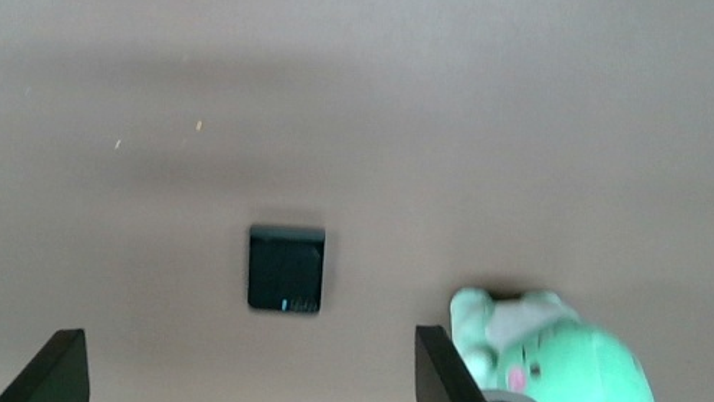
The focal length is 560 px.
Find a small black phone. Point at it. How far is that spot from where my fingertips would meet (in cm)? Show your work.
Where the fingertips would meet: at (251, 337), depth ≈ 16.4 cm
Small black phone: at (285, 270), depth ≈ 52.8 cm
Forward = object depth - fingertip depth = 52.8 - 16.4 = 36.4 cm
Right of the fingertips ≈ 0.8 cm
Down from the fingertips ≈ 6.8 cm
Straight-line distance = √(forward² + right² + down²) = √(36.4² + 0.8² + 6.8²) = 37.0 cm
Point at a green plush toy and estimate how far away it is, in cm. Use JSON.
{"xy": [552, 356], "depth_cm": 37.7}
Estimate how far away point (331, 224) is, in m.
0.528
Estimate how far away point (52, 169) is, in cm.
53.6
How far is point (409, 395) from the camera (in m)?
0.554
